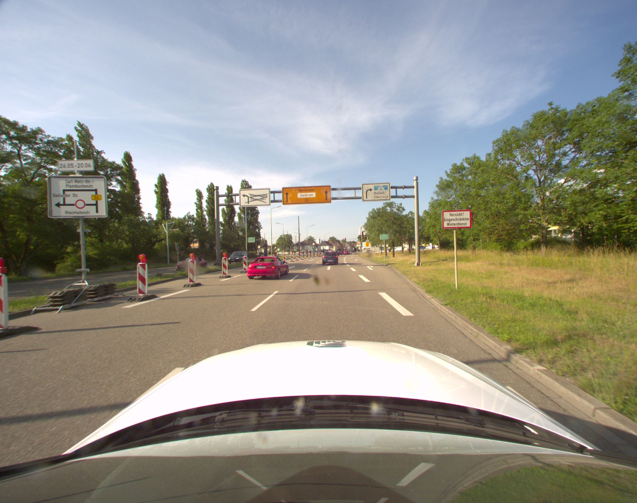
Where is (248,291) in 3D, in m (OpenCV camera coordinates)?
(-2.81, 1.54, 9.00)

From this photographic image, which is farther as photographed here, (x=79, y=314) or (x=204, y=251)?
(x=204, y=251)

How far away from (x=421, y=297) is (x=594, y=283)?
5.83 meters

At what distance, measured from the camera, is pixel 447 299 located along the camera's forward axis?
6.55m

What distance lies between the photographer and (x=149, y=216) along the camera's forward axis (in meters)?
30.6

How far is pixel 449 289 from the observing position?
7493mm

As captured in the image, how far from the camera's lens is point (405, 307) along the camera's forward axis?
20.4ft

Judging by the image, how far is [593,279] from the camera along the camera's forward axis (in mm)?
8213

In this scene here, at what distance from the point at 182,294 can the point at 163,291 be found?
5.04 ft

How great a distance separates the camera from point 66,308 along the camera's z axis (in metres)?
6.68

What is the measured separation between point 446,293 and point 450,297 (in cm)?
51

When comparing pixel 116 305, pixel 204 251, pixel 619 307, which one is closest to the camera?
pixel 619 307

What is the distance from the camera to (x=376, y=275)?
14.4 m

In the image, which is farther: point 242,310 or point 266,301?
point 266,301

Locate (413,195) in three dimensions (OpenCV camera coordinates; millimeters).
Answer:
(7612, -4530, 20006)

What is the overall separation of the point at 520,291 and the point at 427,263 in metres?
14.3

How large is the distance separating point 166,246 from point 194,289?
4640 cm

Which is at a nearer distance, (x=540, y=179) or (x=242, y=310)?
(x=242, y=310)

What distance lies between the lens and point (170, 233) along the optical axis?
4827cm

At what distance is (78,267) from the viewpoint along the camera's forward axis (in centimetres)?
2435

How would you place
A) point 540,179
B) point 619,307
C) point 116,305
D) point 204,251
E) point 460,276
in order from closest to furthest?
1. point 619,307
2. point 116,305
3. point 460,276
4. point 540,179
5. point 204,251

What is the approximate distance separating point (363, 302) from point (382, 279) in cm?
572

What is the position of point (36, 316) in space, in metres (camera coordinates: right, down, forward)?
(-7.17, 1.65, 5.97)
